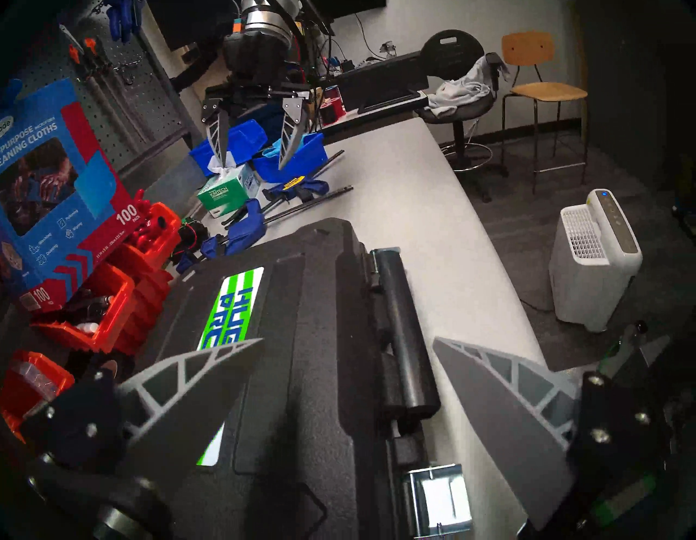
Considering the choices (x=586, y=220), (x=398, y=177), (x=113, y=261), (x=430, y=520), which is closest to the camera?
(x=430, y=520)

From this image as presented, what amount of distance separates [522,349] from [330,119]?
3.287ft

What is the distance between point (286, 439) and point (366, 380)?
5.0cm

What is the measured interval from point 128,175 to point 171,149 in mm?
201

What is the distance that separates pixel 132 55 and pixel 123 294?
0.657 m

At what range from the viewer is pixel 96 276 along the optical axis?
0.300 meters

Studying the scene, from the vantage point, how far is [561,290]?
97.4cm

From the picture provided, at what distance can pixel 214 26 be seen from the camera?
45.0 centimetres

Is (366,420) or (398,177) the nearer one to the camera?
(366,420)

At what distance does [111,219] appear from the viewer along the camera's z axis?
0.299m

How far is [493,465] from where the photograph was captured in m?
0.166

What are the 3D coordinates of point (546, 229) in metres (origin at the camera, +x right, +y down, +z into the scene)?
(1.155, -0.241, 1.412)

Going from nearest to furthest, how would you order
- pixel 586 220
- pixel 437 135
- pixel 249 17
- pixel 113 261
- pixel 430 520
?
pixel 430 520
pixel 249 17
pixel 113 261
pixel 586 220
pixel 437 135

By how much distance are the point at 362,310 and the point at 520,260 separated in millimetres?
1467

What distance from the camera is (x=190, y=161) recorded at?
0.653 m

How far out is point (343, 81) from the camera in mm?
883

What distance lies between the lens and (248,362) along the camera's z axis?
9.8 centimetres

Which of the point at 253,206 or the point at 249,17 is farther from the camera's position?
the point at 253,206

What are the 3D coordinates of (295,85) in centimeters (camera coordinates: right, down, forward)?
(-6.5, -23.3, 30.7)

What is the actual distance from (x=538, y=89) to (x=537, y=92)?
6.2cm

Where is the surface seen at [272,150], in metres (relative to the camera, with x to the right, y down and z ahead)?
(-0.184, -0.298, 0.633)

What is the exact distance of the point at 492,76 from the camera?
1401mm

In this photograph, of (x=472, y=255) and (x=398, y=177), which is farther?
(x=398, y=177)
